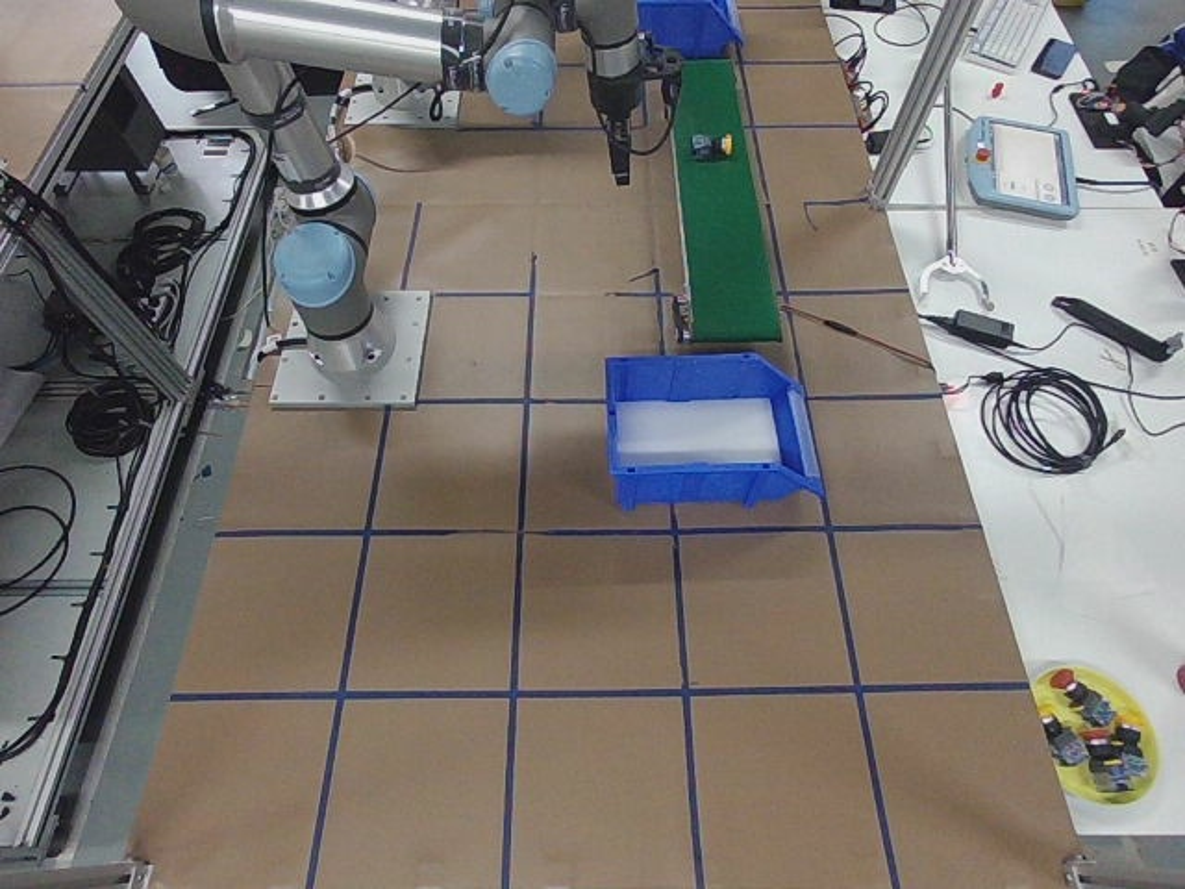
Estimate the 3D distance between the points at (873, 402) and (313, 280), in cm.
92.8
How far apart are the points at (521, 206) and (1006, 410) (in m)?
1.013
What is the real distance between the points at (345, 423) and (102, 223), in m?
1.817
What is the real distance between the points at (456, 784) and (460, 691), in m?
0.115
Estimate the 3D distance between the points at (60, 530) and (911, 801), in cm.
201.3
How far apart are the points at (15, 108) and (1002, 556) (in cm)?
222.2
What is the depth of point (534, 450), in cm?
113.4
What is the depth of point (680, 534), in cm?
105.7
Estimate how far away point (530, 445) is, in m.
1.140
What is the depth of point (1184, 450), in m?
1.202
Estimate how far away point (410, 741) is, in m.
0.918
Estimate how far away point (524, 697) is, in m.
0.944
